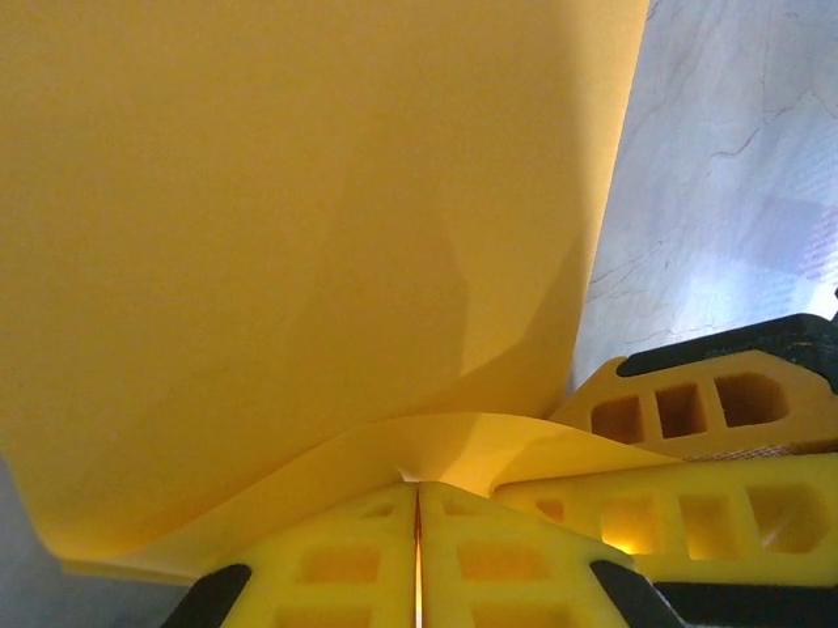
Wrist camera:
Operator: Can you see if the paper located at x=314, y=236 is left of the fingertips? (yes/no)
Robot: yes
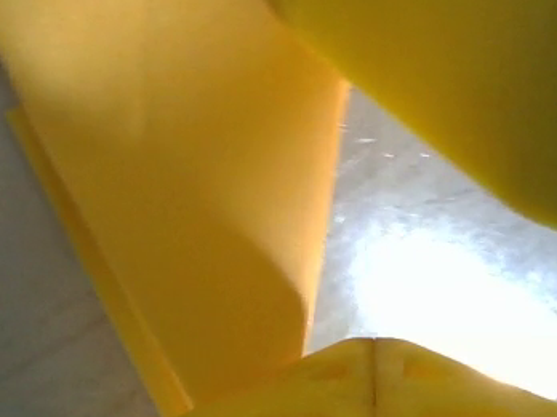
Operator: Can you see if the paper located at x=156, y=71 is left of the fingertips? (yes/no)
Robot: yes
